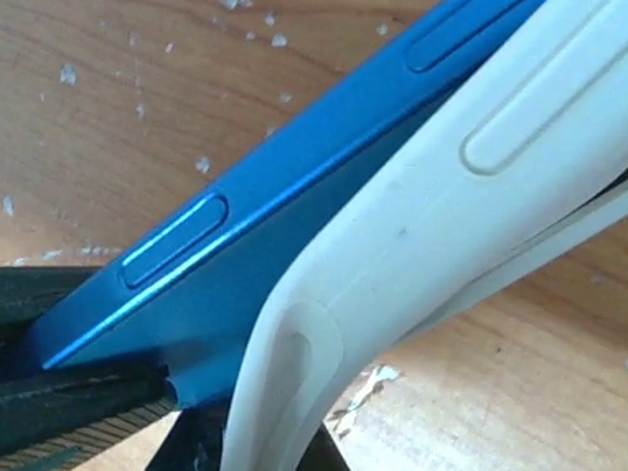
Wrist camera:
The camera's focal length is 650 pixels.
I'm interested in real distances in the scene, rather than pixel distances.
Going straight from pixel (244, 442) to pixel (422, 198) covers 3.3 cm.
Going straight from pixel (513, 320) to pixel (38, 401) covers 8.9 cm.
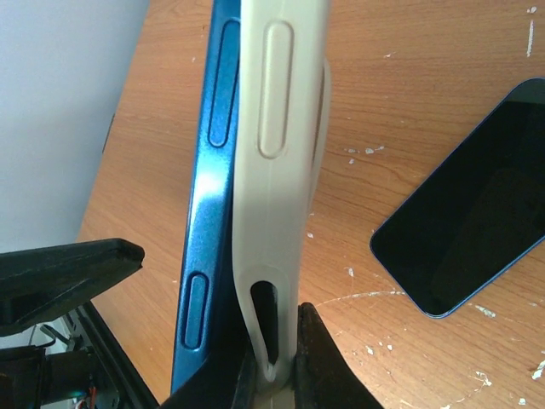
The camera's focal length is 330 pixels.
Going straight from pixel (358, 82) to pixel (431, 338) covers 20.4 cm.
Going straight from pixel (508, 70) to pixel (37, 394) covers 59.1 cm.
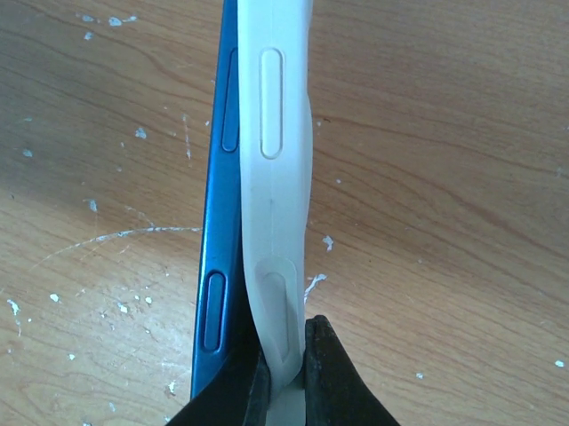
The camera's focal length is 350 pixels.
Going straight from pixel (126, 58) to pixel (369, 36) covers 12.2 cm.
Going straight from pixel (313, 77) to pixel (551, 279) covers 14.0 cm.
